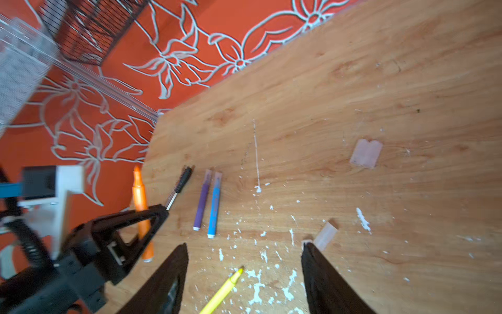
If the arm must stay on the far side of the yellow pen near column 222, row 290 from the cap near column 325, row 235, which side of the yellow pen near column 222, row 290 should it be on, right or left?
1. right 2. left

2

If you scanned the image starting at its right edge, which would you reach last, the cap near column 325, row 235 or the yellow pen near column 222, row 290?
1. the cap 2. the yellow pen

2

